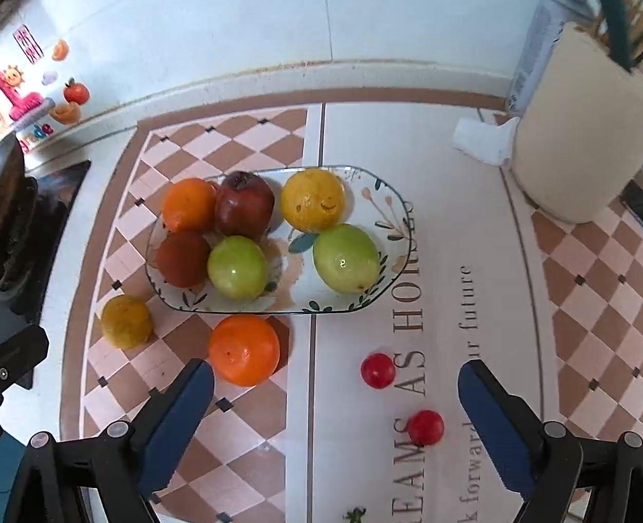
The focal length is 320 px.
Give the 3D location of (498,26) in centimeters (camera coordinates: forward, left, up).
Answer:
(29.1, -23.4, 32.4)

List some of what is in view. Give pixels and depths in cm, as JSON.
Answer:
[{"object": "patterned plate", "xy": [391, 202], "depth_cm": 30.7}, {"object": "cream utensil holder", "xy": [589, 146], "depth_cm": 20.8}, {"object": "yellow fruit", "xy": [127, 321], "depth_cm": 26.6}, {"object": "crumpled tissue", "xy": [481, 141], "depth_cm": 34.8}]

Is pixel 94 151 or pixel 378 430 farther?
pixel 94 151

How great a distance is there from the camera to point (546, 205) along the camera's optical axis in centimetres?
30.0

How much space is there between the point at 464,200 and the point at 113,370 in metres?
0.446

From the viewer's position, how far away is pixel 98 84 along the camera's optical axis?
0.374 meters

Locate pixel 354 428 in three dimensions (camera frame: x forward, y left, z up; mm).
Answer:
(250, -28, -146)

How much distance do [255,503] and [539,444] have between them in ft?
0.894

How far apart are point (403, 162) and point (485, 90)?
0.712 ft

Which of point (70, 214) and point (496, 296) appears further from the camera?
point (70, 214)

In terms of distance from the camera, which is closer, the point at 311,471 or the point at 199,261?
the point at 311,471

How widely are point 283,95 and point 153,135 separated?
8.71 inches

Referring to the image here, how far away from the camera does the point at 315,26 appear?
0.336 m

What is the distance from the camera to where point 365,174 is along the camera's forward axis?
31.9 cm

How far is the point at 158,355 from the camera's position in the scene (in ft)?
0.969

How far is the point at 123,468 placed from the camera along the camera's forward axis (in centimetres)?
5.3

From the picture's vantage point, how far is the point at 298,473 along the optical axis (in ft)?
0.780

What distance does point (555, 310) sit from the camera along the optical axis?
265 mm
